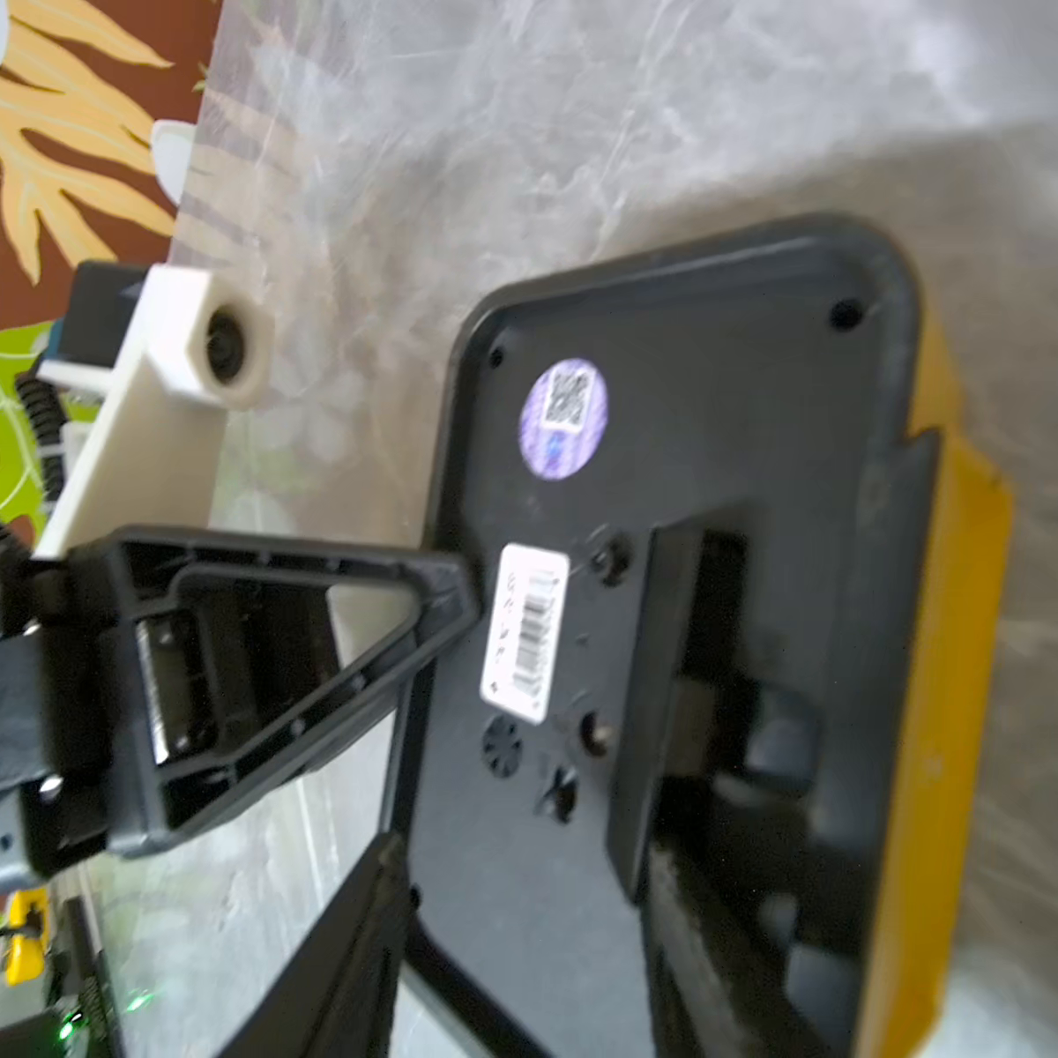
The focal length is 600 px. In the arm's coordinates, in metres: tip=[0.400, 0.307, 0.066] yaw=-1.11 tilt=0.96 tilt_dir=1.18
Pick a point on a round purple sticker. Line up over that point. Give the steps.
Round purple sticker: at (565, 413)
Going straight down, the gripper lands at: (591, 841)
Error right in the image ≈ -0.005 m
Error up in the image ≈ 0.078 m
Image right, in the arm's axes = (cos(yaw), sin(yaw)) = (cos(-1.11), sin(-1.11)) = (0.445, -0.896)
Image up, in the arm's axes = (-sin(yaw), cos(yaw)) = (0.896, 0.445)
Move = error right × image right + error up × image up = -0.005 × (0.445, -0.896) + 0.078 × (0.896, 0.445) = (0.068, 0.039) m
Target = tip + move = (0.400, 0.307) + (0.068, 0.039) = (0.468, 0.346) m
Length of the move = √(0.068² + 0.039²) = 0.078 m
Lined up to begin with (within 0.02 m)? 0.078 ≥ 0.02, so no
